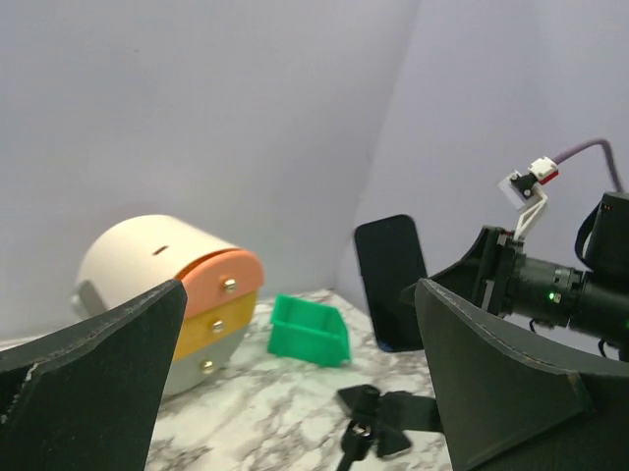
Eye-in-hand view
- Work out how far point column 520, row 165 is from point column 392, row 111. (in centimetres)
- 35.7 cm.
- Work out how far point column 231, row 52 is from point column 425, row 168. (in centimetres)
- 51.1 cm.
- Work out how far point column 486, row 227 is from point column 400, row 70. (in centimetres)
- 72.8 cm.
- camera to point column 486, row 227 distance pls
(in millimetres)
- 376 mm.
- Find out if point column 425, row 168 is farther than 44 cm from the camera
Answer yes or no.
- Yes.
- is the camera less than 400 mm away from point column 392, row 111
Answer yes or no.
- No.
